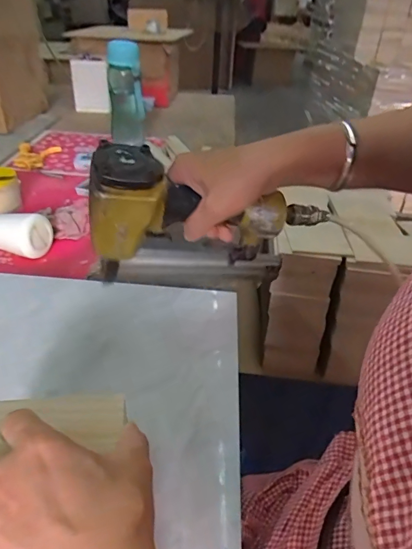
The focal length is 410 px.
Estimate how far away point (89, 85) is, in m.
1.239
